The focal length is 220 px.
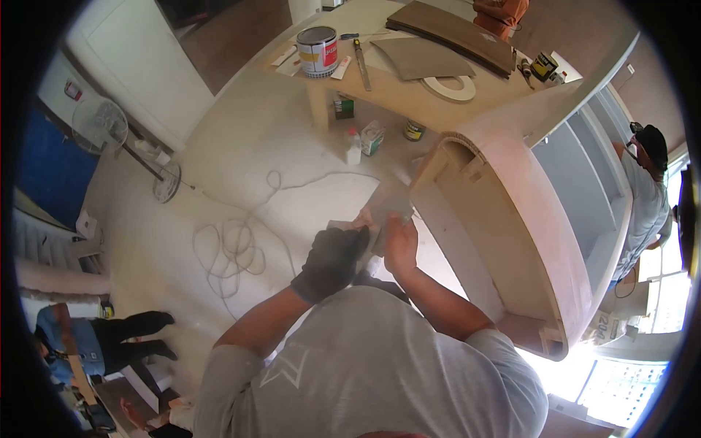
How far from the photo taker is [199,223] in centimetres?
141.3

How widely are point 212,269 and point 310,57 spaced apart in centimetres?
145.7

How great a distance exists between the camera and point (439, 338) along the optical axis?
0.262m

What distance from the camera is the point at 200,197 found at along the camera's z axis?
1.451m

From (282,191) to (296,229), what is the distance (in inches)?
11.43

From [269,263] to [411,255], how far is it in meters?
1.208

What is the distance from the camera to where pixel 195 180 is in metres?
1.460

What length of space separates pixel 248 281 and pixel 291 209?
0.574 m

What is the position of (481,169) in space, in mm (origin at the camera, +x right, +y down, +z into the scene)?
(215, -89, 332)

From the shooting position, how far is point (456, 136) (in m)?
0.346

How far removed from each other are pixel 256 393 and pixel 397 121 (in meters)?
1.637

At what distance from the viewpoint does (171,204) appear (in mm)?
1437

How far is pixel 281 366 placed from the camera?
0.746 feet

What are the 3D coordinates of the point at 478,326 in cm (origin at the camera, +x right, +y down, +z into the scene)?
(23.7, 20.3, 34.7)

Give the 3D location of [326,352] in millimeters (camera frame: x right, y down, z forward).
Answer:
(-38, 173, 257)

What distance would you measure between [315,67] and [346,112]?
78.1 centimetres

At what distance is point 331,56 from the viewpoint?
713mm

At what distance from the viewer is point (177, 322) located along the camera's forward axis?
1206 millimetres
